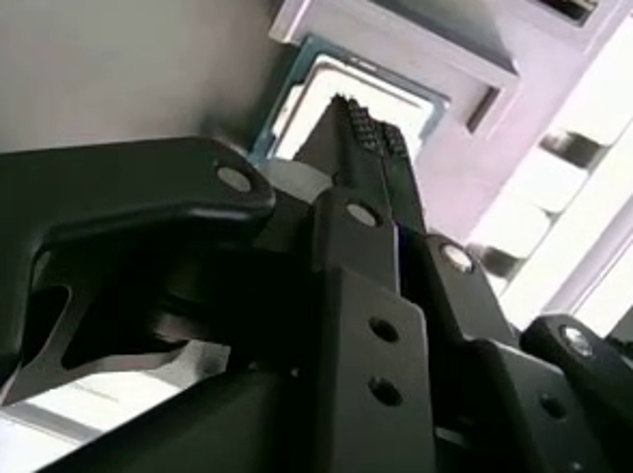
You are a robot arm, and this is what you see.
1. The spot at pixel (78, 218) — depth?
~0.092 metres
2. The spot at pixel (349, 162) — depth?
~0.148 metres
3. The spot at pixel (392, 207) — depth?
~0.139 metres
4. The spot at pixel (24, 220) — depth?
~0.087 metres
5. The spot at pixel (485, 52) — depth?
~0.201 metres
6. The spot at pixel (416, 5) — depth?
~0.200 metres
